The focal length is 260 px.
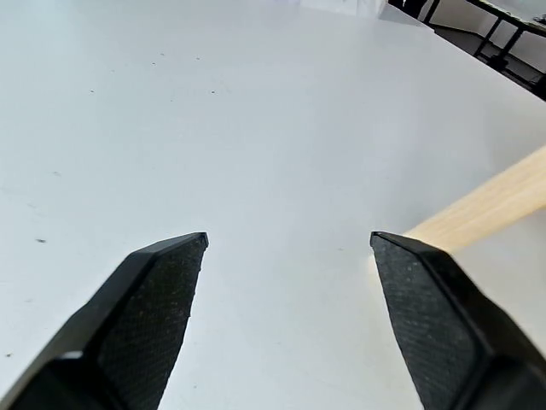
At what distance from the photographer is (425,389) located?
64 millimetres

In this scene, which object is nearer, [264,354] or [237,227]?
[264,354]

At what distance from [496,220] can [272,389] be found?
0.415 ft

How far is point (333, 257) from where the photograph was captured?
167mm

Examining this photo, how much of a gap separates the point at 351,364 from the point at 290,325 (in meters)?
0.035

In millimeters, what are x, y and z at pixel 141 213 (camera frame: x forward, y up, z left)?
(156, 5, 84)

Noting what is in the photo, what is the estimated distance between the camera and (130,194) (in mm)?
163

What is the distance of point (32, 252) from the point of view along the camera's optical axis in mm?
130

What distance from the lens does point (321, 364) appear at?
0.124m

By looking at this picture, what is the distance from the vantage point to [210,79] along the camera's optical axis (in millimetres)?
267

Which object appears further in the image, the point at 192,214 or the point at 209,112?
the point at 209,112

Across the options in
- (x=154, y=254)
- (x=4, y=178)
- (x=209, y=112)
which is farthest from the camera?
(x=209, y=112)

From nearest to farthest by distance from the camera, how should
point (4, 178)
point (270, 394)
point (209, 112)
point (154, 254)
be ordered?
1. point (154, 254)
2. point (270, 394)
3. point (4, 178)
4. point (209, 112)

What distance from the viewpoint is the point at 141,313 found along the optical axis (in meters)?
0.061

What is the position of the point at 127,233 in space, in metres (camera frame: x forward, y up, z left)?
(0.147, -0.007, 0.087)

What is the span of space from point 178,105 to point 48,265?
162 millimetres

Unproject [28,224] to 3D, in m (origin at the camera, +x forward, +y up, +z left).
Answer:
(0.138, -0.001, 0.135)

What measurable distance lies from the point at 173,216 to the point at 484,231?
0.553ft

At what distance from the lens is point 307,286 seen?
0.150 m

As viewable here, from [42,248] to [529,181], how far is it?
22.7cm

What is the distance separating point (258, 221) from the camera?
0.172m

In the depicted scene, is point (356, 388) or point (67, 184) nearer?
point (356, 388)

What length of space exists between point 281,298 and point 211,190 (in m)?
0.089
